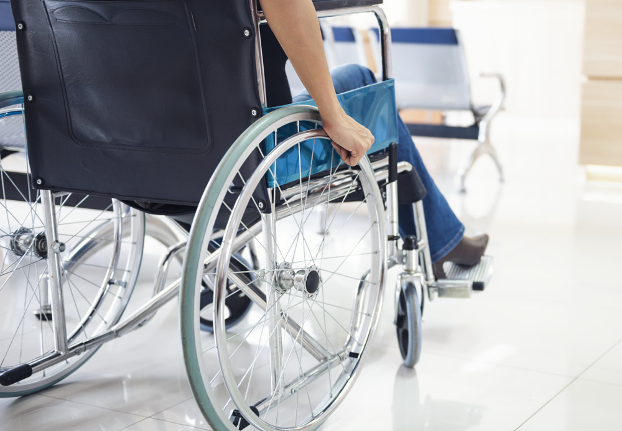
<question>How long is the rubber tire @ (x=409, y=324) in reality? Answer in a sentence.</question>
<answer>It comes to about 0.21m.</answer>
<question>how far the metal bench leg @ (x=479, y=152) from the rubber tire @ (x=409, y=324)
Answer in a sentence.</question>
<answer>I'd say 2.26m.</answer>
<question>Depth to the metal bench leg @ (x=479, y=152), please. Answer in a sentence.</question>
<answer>The depth is 4.93m.</answer>
